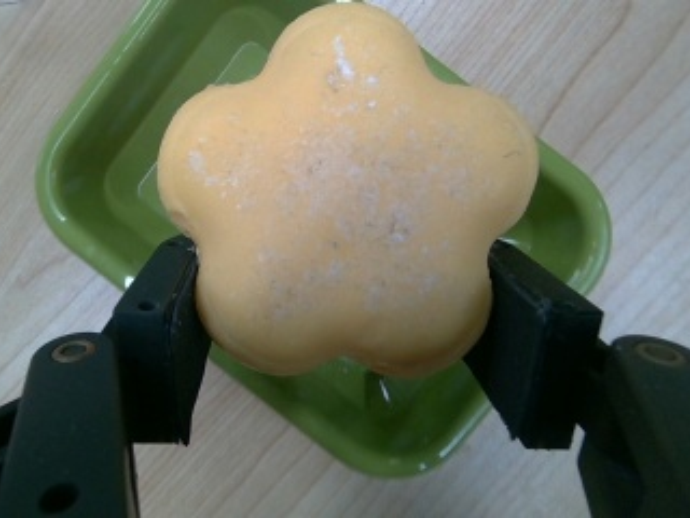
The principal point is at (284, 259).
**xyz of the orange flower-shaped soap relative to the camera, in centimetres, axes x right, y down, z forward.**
[0.9, -1.3, 6.8]

